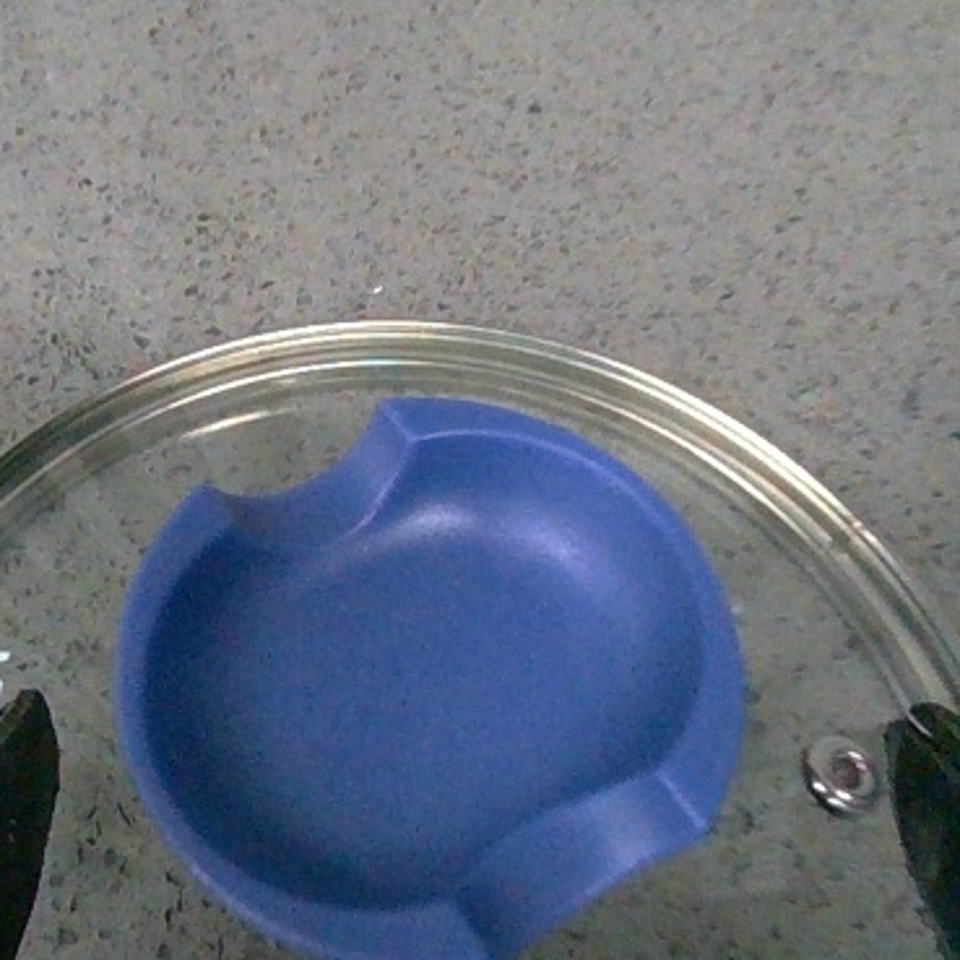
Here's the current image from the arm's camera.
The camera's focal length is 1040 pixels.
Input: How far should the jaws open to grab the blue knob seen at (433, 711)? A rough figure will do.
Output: around 6 centimetres
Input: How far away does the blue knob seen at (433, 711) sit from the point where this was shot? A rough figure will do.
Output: around 10 centimetres
